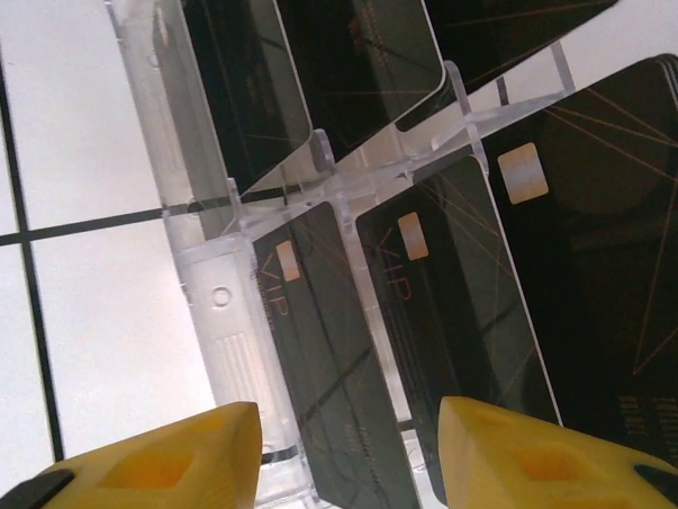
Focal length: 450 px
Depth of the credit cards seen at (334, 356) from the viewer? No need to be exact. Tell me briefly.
5in from the camera.
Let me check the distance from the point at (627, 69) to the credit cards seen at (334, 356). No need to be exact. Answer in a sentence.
It's about 4in.
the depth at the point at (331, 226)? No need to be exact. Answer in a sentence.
The point at (331, 226) sits about 4in away.
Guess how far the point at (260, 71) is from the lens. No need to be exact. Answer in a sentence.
The point at (260, 71) sits about 5in away.
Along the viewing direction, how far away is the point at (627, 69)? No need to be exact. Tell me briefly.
Roughly 3in.
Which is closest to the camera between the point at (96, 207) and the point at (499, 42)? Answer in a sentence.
I'd say the point at (499, 42).
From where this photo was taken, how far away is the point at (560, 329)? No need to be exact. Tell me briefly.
Somewhere near 4in.
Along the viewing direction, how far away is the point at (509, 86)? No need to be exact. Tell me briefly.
Looks like 7in.
